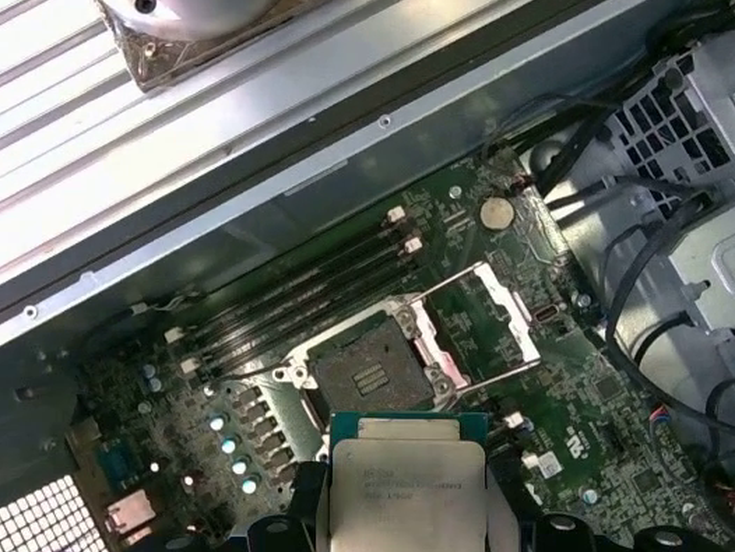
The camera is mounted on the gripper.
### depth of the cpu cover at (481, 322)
33.2 centimetres

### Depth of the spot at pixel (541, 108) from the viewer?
32.9 centimetres

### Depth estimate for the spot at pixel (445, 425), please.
16.1 centimetres

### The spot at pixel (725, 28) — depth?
25.5 centimetres

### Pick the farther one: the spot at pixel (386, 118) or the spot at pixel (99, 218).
the spot at pixel (99, 218)

